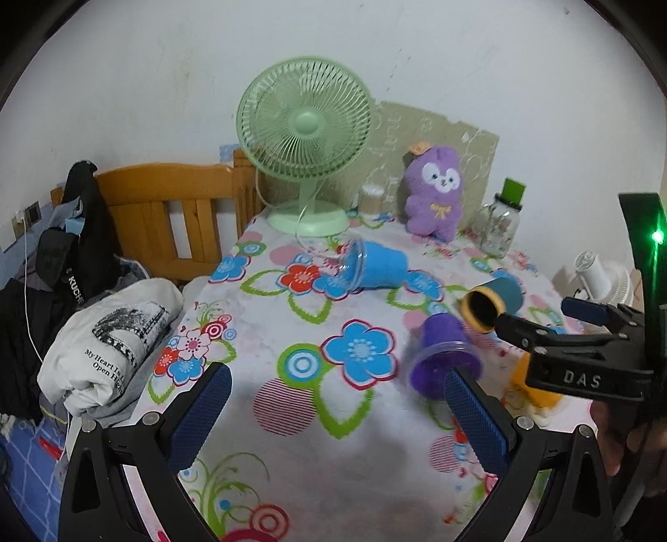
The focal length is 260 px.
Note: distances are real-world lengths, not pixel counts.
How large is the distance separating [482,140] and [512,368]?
53.8 centimetres

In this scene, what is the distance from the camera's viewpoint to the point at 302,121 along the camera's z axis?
0.31m

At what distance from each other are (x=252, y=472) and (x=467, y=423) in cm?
16.9

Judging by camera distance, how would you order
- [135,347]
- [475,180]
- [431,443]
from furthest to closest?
[475,180]
[135,347]
[431,443]

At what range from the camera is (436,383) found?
0.23m

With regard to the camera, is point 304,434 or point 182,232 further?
point 182,232

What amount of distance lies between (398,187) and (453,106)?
25.7cm

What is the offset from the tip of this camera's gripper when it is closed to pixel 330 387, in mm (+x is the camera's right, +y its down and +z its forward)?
(-5, 58, 105)

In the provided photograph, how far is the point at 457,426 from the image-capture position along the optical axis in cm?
20.5

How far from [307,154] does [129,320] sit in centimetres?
43.0

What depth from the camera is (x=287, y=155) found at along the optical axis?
35.5 cm

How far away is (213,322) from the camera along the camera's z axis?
28.2 centimetres

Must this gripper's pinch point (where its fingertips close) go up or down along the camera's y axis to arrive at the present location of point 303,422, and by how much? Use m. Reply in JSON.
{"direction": "down", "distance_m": 0.080}

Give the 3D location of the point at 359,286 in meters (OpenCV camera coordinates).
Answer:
(0.031, -0.006, 0.341)

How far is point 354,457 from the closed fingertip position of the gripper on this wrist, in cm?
11.6

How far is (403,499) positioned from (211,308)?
0.30 m

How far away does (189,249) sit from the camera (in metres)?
0.68

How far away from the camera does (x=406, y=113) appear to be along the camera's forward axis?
46.5 centimetres

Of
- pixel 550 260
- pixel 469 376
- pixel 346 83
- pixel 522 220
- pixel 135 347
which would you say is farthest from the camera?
pixel 550 260

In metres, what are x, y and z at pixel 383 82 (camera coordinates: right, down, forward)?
(0.106, -0.462, 0.422)

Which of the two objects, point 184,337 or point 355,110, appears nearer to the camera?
point 184,337

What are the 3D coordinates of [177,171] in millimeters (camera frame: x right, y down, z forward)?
(-399, -302, 506)

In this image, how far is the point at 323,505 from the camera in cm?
14.5

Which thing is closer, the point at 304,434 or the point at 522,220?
the point at 304,434

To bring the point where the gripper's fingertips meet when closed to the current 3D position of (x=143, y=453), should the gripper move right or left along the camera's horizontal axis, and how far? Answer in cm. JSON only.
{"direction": "left", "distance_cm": 5.4}

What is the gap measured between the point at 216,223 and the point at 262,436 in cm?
59.5

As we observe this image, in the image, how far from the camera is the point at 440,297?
36.8 cm
